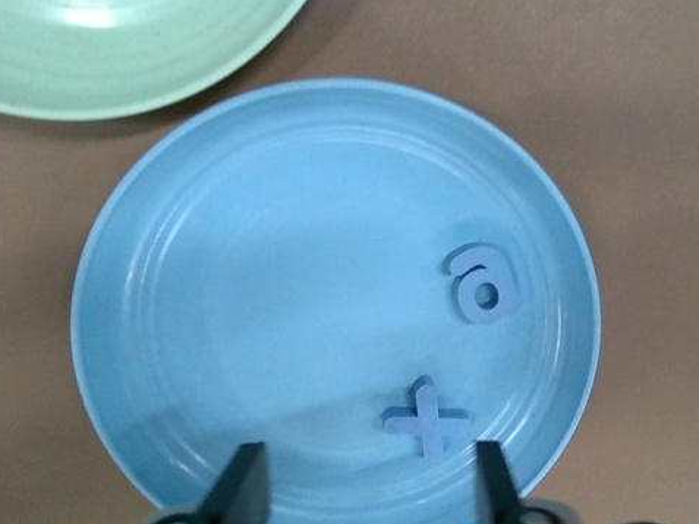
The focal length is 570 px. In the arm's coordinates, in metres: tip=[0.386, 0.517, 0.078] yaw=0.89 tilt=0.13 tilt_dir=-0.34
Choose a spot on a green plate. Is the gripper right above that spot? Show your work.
Green plate: pixel (40, 44)
Spot straight below the gripper: (373, 355)
Gap right in the picture ≈ -0.114 m
Gap up in the picture ≈ 0.125 m
Picture right, in the arm's axes = (cos(yaw), sin(yaw)) = (cos(0.89), sin(0.89)) = (0.629, 0.777)
Picture up, in the arm's axes = (-sin(yaw), cos(yaw)) = (-0.777, 0.629)
Move = gap right * picture right + gap up * picture up = -0.114 * (0.629, 0.777) + 0.125 * (-0.777, 0.629) = (-0.169, -0.010) m
New position = tip + move = (0.386, 0.517) + (-0.169, -0.010) = (0.217, 0.507) m
Length of the move = sqrt((-0.169)^2 + (-0.010)^2) = 0.169 m
Lined up (within 0.02 m)? 0.169 >= 0.02, so no
